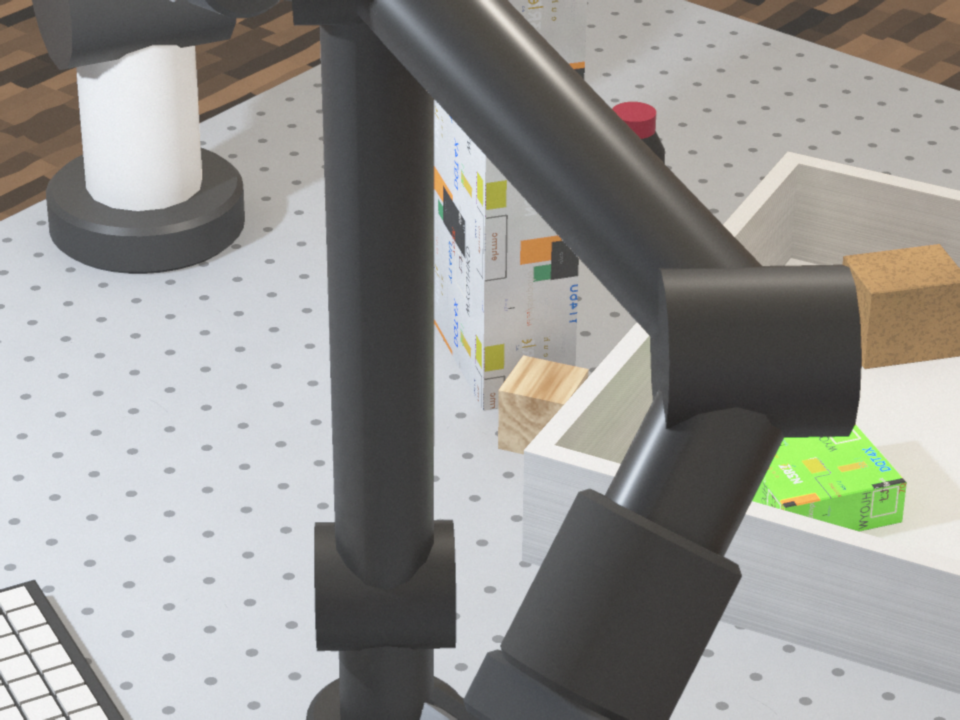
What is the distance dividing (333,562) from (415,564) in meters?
0.039

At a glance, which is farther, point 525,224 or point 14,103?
point 14,103

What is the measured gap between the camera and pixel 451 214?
5.278 feet

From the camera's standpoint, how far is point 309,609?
56.59 inches

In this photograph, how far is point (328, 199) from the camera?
1.117m

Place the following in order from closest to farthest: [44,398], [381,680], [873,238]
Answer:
[381,680] → [44,398] → [873,238]

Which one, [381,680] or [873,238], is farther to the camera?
[873,238]

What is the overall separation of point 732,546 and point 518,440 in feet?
0.667

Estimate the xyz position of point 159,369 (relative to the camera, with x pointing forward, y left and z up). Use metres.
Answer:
(1.645, 0.201, -0.006)

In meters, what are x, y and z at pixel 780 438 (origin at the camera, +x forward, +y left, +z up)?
(0.929, -0.107, -0.028)

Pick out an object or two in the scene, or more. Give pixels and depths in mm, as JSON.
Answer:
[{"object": "cube", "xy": [533, 399], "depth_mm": 1544}]

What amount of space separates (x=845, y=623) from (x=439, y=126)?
416 mm

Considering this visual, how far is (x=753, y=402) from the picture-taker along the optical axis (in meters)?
0.912

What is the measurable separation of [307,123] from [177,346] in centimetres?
32.1

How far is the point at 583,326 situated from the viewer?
1693 millimetres

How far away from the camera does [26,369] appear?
5.394 feet

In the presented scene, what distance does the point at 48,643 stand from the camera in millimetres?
1383

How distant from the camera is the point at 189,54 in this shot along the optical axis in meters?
1.717
